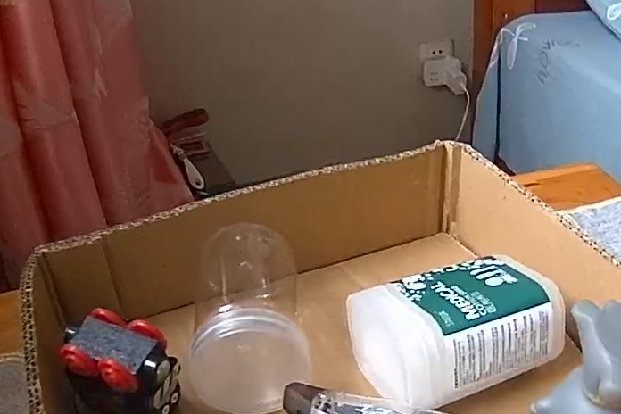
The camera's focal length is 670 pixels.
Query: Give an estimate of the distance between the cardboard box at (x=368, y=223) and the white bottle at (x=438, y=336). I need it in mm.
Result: roughly 142 mm
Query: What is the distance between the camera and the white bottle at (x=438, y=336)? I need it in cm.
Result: roughly 26.5 cm
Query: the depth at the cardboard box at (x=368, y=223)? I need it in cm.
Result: roughly 39.5 cm
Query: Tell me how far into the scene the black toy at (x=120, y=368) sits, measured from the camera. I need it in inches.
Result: roughly 10.5 in
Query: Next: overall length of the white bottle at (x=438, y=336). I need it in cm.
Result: roughly 9.7 cm
